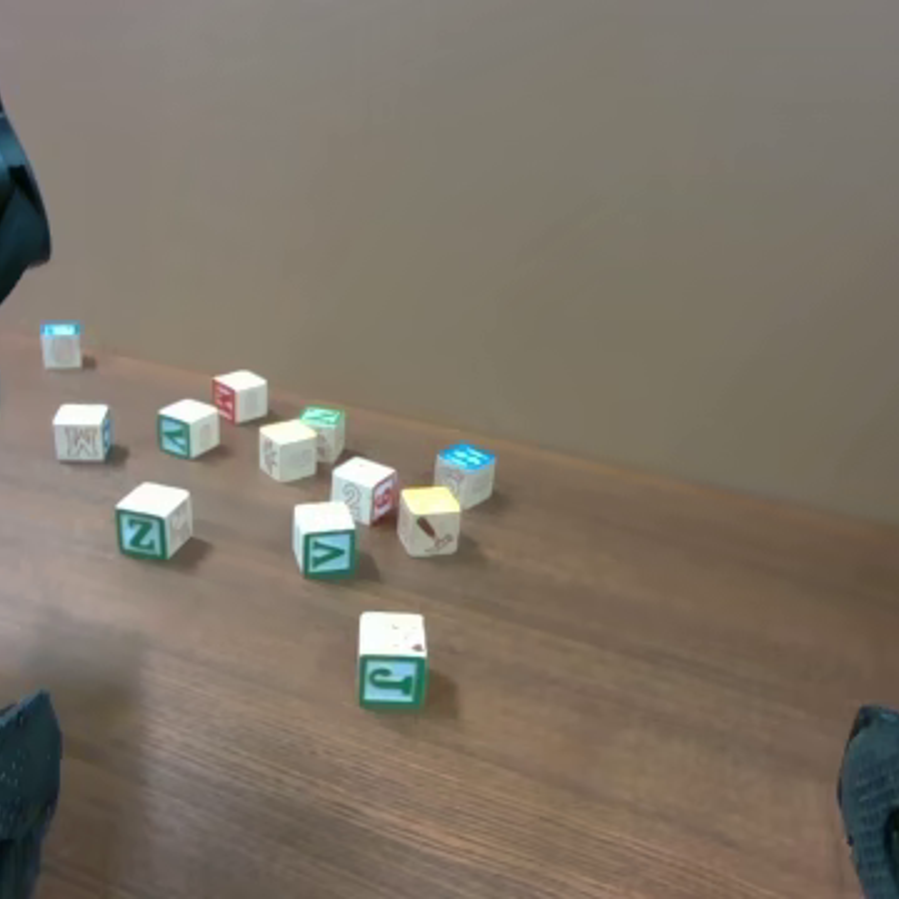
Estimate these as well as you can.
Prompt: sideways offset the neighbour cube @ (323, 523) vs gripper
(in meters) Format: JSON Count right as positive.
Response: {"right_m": -0.072}

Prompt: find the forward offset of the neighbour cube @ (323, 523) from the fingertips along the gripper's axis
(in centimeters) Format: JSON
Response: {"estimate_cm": 31.5}

